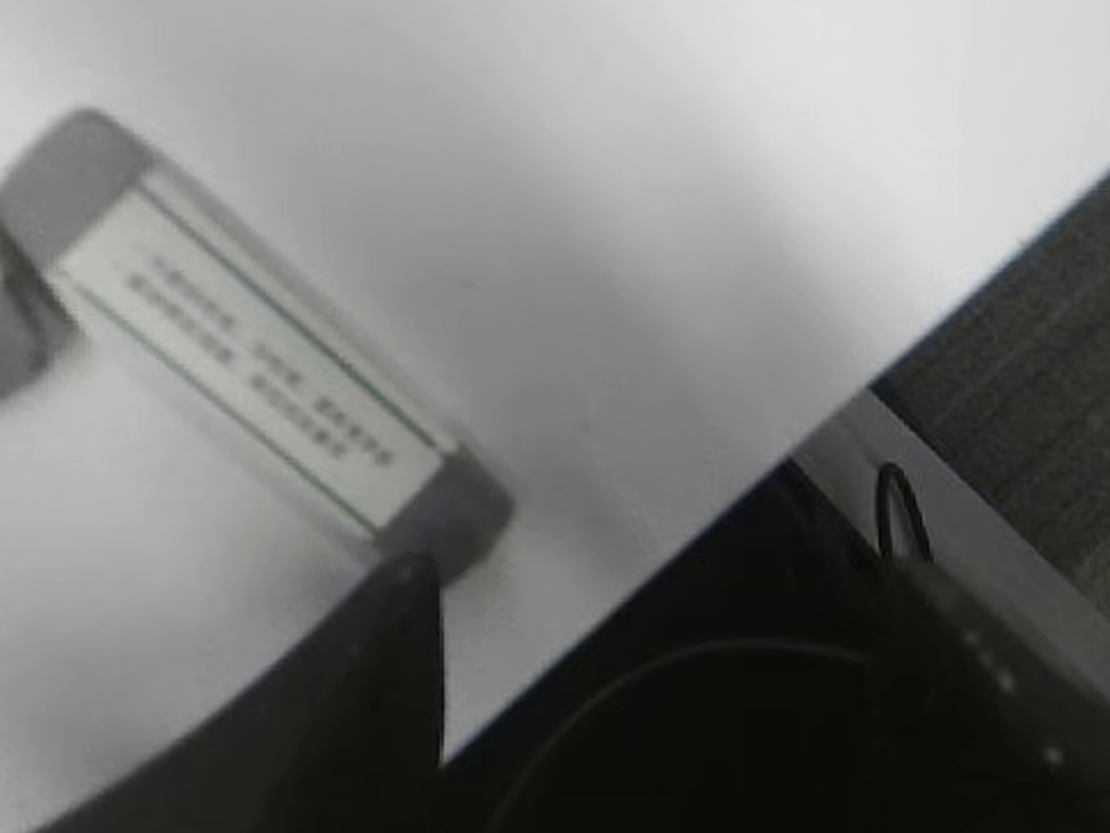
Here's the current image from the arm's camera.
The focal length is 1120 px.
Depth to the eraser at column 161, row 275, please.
Maybe 5.0 inches.
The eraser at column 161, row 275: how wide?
Close to 0.8 inches.
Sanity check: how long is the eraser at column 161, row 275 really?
I'd say 2.7 inches.
